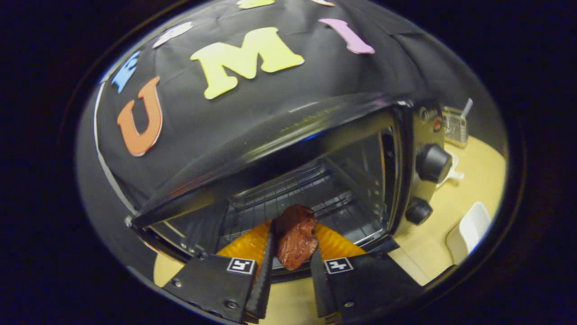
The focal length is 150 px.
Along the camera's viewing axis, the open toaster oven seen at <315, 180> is 295 mm out.
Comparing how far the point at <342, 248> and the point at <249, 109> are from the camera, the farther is the point at <249, 109>.
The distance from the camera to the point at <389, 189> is 116 mm.
